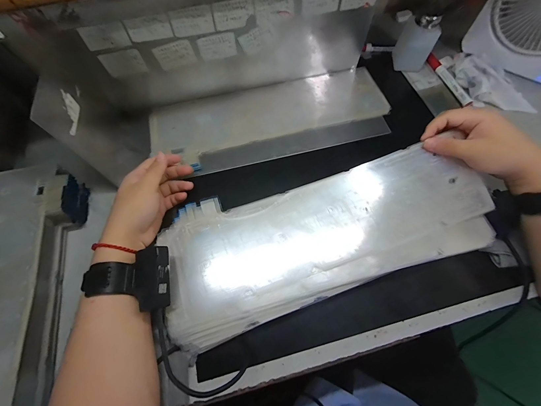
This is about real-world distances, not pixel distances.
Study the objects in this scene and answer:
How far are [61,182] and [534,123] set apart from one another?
0.81 meters

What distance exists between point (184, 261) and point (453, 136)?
1.355 feet

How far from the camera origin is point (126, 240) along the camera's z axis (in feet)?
1.05

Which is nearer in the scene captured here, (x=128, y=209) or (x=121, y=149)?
(x=128, y=209)

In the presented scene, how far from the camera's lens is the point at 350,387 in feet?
1.47

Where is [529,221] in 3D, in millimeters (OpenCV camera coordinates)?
(335, 25, 335)

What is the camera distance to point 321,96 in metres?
0.49

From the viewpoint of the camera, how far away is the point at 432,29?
46.2 centimetres

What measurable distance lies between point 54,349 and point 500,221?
0.62 meters

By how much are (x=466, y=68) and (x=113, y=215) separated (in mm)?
669

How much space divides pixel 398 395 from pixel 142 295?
46.0 cm

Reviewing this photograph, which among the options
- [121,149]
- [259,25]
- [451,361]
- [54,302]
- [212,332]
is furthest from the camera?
[451,361]

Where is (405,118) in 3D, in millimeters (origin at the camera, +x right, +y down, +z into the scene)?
(242, -153, 465)

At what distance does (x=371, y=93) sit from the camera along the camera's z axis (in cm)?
50.4

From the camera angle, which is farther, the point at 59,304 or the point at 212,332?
the point at 59,304

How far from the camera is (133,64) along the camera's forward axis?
416mm

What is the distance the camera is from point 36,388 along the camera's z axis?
0.978 ft

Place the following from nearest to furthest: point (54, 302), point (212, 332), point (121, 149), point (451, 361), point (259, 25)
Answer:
point (212, 332)
point (54, 302)
point (259, 25)
point (121, 149)
point (451, 361)

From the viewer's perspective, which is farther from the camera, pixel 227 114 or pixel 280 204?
pixel 227 114

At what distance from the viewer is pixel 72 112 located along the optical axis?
0.34 metres

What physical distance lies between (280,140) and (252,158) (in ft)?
0.20

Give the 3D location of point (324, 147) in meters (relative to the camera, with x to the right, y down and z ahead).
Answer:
(0.094, -0.098, 0.454)

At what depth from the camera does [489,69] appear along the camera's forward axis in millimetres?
487
